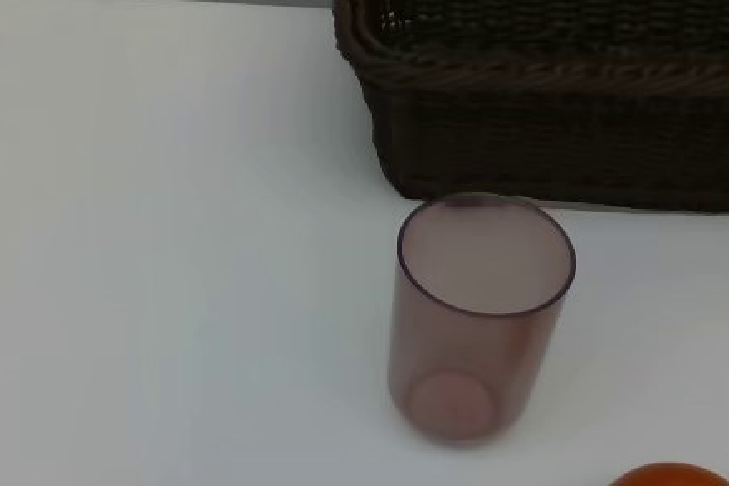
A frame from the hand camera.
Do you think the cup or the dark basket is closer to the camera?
the cup

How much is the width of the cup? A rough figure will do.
0.07 m

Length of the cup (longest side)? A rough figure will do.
0.11 m

